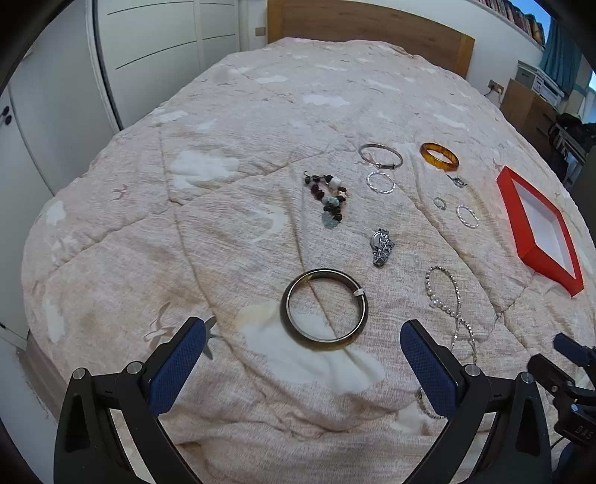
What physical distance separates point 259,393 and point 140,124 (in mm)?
611

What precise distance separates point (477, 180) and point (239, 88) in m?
0.61

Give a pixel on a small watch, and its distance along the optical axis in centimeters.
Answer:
(382,247), 22.9 centimeters

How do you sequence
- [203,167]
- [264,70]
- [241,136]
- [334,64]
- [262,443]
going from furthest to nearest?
[334,64]
[264,70]
[241,136]
[203,167]
[262,443]

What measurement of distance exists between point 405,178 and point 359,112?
0.22 m

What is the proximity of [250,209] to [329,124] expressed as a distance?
0.766 ft

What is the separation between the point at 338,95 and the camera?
0.46 metres

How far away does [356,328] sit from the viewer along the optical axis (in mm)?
181

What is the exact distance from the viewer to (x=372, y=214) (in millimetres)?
250

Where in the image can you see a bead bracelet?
(328, 199)

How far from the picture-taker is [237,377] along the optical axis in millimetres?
158

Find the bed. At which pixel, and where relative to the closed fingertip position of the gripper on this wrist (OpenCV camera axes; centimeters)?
(231, 238), offset (-7.2, -5.0, 9.5)

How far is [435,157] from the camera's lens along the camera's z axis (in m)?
0.31

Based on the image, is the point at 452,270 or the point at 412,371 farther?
the point at 452,270

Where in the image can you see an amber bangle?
[438, 156]

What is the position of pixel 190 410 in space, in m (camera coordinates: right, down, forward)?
(-0.092, 0.129, 0.139)

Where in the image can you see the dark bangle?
(324, 310)

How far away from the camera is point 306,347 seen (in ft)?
0.57

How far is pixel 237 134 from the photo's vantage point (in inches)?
12.37

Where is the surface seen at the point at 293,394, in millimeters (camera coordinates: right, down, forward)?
(-7, 108, 153)

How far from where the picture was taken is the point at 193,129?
1.088 ft

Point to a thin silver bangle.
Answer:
(381, 156)

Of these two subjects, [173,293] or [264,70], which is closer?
[173,293]
